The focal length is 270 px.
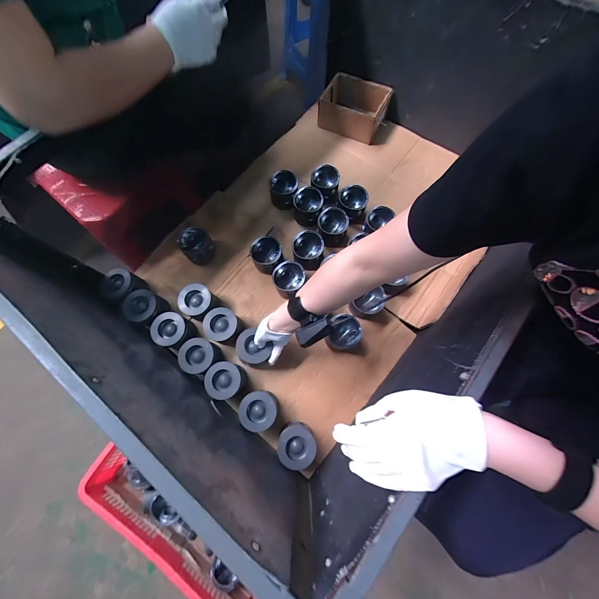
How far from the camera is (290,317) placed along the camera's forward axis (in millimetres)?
526

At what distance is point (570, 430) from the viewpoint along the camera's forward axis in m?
0.442

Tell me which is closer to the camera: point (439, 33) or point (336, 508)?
point (336, 508)

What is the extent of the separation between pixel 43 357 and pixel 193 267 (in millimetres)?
479

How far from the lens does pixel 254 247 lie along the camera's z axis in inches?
29.48

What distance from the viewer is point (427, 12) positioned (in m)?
0.634

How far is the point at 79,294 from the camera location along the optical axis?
592 mm

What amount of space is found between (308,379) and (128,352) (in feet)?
1.329

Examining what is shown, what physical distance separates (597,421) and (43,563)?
1.444 metres

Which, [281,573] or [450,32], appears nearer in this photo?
[281,573]

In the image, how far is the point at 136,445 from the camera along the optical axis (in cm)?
31.6

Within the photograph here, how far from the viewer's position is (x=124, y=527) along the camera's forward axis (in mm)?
731

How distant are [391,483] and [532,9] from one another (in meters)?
0.890

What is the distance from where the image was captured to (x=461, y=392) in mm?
333

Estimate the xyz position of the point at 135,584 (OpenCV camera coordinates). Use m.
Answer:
(-0.496, 0.862, 0.830)

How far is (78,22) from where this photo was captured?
468 mm

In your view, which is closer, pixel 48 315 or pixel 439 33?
pixel 48 315

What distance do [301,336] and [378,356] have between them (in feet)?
1.029

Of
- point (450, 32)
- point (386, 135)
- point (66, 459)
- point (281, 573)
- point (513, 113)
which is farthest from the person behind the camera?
point (66, 459)

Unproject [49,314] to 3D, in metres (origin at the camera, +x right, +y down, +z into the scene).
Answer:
(-0.370, 0.023, 0.407)

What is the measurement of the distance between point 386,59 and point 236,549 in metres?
1.113

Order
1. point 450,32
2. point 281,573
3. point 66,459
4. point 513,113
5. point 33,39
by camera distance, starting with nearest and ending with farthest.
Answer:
point 513,113
point 281,573
point 33,39
point 450,32
point 66,459

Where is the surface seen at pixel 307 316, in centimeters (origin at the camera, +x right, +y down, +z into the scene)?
(1.4, 3.1, 49.8)
